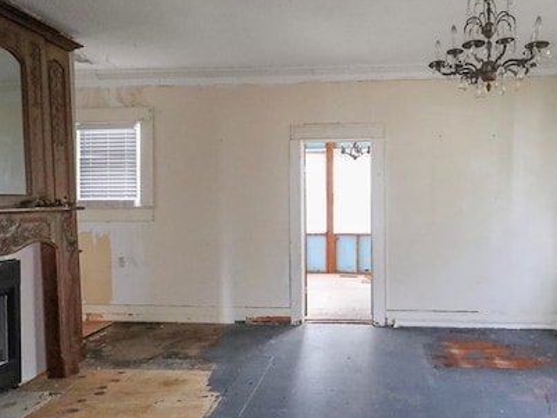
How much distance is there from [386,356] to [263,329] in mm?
1368

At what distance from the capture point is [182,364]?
328 cm

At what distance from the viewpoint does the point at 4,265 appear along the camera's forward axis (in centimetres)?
295

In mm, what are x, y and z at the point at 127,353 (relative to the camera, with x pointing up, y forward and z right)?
(-1256, 3604, -1272)

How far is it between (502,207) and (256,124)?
8.99 feet

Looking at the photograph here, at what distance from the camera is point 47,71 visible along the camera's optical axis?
3.13 meters

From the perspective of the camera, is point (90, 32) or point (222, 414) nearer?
point (222, 414)

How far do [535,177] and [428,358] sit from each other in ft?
6.94

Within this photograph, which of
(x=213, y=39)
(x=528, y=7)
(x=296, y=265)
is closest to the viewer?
(x=528, y=7)

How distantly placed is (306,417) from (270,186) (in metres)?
2.33

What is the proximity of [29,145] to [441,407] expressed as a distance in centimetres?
336

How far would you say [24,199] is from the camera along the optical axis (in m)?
2.98

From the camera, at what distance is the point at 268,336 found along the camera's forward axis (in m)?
3.77

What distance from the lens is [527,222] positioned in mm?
3428

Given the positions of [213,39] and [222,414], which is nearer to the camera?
[222,414]

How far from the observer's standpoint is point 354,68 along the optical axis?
3.74 metres

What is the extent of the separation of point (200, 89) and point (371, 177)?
209cm

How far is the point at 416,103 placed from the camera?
3.67 meters

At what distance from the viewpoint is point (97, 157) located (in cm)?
451

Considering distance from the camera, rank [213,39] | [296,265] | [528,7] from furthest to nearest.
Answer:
1. [296,265]
2. [213,39]
3. [528,7]

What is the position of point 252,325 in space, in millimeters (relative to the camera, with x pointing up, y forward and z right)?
(-1235, 4130, -237)

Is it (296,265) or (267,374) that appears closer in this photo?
(267,374)

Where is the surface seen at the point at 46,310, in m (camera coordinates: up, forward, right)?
(-0.76, 3.23, -1.71)
